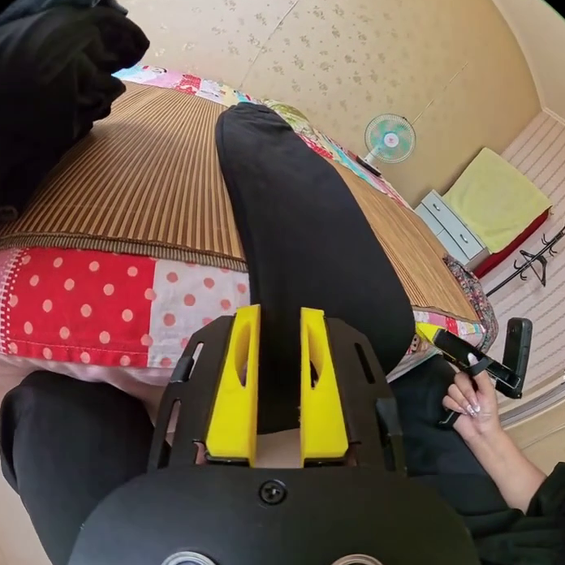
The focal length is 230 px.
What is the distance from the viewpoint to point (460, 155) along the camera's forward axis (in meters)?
1.840

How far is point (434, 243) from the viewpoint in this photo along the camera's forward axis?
110.0cm

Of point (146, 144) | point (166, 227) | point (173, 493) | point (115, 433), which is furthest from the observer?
point (146, 144)

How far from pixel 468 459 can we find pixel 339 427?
43.2 centimetres

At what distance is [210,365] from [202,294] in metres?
0.109

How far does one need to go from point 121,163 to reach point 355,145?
6.480 feet

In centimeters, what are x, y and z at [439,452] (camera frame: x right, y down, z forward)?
(28.6, 29.4, 27.5)

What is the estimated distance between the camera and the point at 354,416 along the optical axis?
0.064 m

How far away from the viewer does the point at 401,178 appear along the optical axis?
2025 millimetres

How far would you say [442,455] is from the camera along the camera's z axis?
269 mm

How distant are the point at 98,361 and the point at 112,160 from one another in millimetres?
257

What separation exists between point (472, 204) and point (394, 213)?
72.88 inches

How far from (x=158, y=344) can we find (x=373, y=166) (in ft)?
6.385

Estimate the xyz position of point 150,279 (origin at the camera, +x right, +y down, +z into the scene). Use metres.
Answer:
(-0.103, -0.005, 0.162)

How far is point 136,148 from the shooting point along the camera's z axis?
0.896ft

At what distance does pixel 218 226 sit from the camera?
23.5cm

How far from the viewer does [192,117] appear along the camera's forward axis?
47.7 centimetres

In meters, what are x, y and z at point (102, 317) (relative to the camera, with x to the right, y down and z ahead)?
(-0.130, 0.021, 0.134)

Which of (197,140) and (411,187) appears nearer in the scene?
(197,140)

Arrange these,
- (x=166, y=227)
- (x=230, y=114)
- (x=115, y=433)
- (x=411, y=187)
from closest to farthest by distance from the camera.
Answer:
(x=115, y=433)
(x=166, y=227)
(x=230, y=114)
(x=411, y=187)

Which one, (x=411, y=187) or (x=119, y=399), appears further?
(x=411, y=187)

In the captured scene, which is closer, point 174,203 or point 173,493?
point 173,493

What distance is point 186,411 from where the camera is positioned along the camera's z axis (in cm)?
6.4
